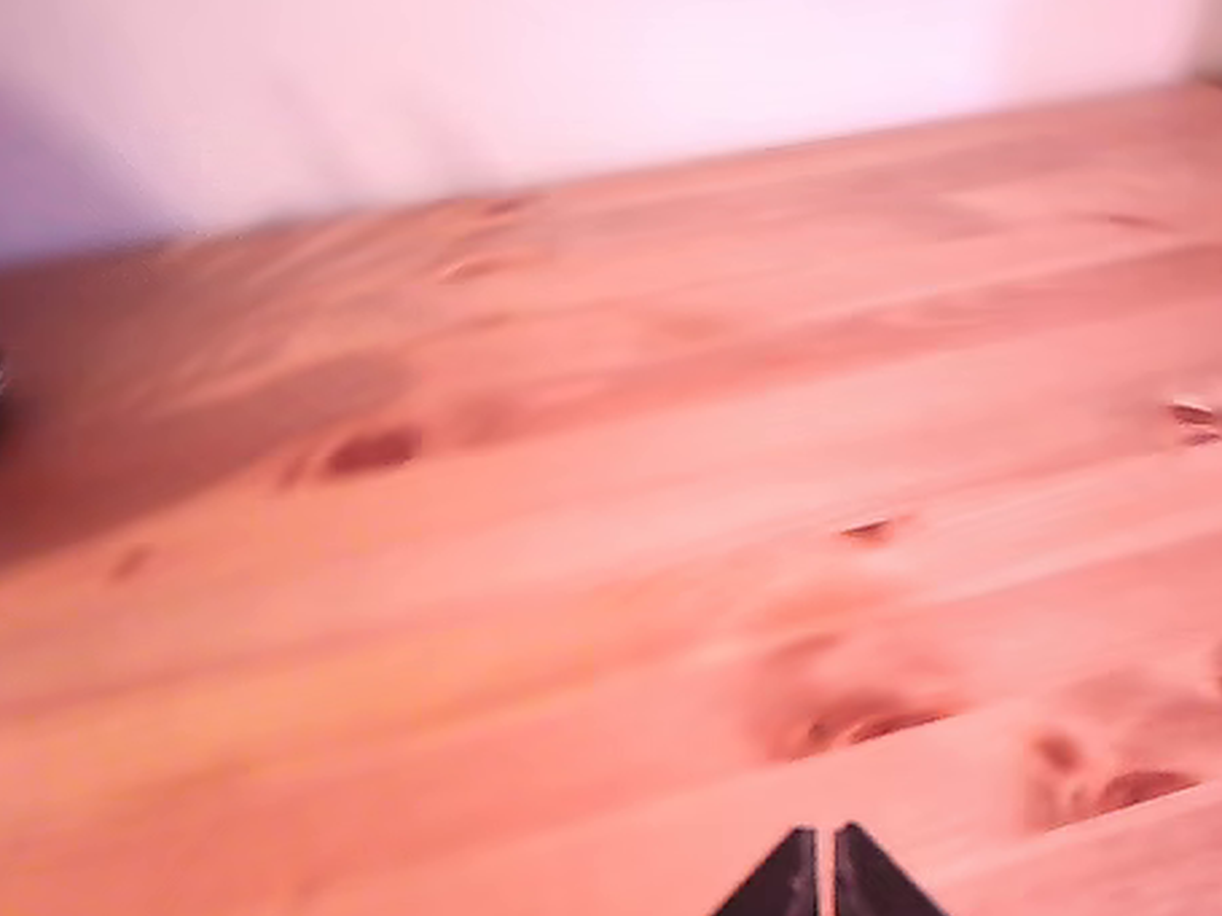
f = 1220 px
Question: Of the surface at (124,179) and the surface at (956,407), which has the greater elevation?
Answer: It's the surface at (124,179).

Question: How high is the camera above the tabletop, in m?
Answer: It's 0.269 m up.

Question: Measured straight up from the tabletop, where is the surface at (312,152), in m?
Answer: Its height is 0.027 m.

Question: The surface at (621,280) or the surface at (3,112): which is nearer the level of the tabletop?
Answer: The surface at (621,280) is lower.

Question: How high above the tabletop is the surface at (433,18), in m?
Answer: Its height is 0.081 m.

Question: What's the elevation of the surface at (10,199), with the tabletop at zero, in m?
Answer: Its height is 0.024 m.

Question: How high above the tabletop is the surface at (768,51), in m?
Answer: It's 0.048 m up.

